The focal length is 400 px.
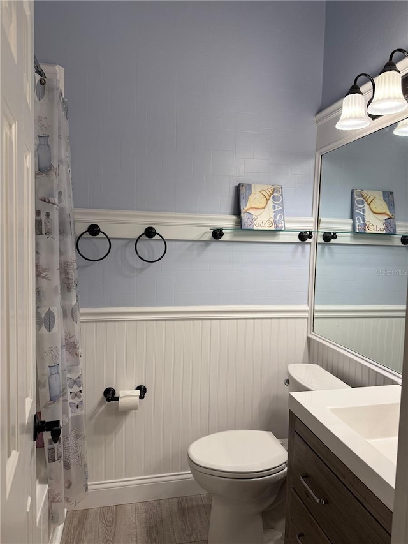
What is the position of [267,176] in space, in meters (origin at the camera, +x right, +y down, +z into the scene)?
(0.37, -0.56, 2.35)

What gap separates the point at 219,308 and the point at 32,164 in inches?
57.9

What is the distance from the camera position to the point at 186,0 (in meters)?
2.15

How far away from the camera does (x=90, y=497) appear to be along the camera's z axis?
219cm

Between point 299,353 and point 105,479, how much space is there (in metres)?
1.33

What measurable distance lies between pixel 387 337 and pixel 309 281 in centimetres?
71

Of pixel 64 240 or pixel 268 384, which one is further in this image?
pixel 268 384

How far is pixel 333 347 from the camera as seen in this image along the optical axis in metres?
2.22

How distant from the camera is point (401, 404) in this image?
0.74 m

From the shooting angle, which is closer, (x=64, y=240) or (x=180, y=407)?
(x=64, y=240)

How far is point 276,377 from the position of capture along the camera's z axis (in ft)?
7.99

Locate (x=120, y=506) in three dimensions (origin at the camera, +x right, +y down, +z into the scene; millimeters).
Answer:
(-462, 1299, 2221)

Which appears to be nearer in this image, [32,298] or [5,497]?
[5,497]

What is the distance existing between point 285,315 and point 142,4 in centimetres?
189

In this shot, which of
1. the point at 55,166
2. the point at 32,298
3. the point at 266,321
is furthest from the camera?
the point at 266,321

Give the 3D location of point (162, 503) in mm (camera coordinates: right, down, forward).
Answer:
(-235, 1303, 2252)

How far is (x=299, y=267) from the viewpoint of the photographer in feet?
7.97

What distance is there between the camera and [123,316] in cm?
219

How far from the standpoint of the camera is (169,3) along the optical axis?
7.00 ft

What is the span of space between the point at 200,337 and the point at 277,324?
0.48m

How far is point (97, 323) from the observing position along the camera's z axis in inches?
85.4

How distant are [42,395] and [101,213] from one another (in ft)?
3.30

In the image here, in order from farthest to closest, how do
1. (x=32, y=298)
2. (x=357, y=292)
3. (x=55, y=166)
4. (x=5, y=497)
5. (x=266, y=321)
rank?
(x=266, y=321) > (x=357, y=292) > (x=55, y=166) > (x=32, y=298) > (x=5, y=497)
